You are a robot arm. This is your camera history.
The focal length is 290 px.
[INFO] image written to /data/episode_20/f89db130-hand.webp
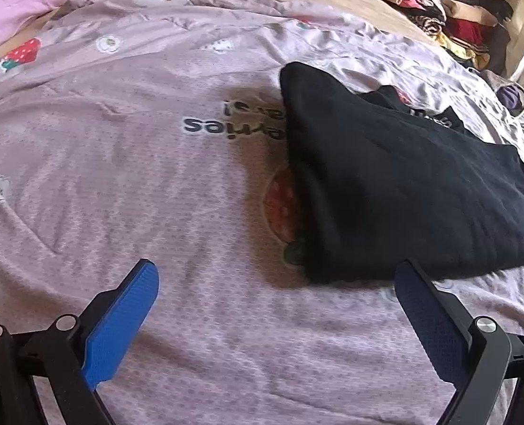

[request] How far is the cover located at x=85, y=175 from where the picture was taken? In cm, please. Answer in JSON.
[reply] {"estimate_cm": 18.4}
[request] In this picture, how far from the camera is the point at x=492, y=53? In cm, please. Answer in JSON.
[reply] {"estimate_cm": 124.0}
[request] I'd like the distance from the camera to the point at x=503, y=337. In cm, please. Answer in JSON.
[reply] {"estimate_cm": 5.4}
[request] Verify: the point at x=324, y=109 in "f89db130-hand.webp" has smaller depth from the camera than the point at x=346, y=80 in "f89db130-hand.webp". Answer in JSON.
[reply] {"estimate": true}
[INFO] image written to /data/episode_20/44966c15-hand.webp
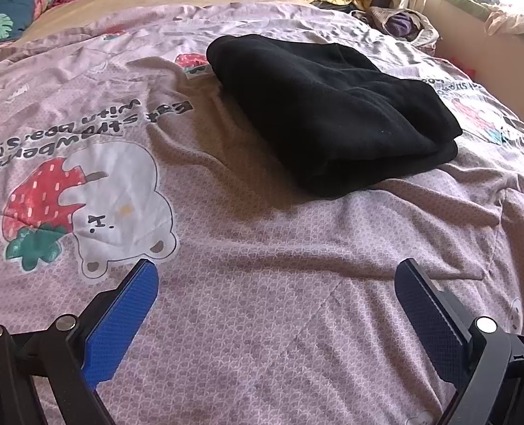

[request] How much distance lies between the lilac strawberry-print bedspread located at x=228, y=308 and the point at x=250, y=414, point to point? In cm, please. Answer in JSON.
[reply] {"estimate_cm": 6.1}
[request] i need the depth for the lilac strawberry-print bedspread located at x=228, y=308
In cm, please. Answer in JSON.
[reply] {"estimate_cm": 15.5}
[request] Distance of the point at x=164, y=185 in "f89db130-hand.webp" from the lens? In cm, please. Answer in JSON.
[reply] {"estimate_cm": 19.6}
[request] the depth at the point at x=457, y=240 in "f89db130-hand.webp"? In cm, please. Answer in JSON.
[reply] {"estimate_cm": 19.8}
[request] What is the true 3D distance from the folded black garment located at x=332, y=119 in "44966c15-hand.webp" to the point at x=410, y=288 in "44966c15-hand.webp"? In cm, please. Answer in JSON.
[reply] {"estimate_cm": 13.6}
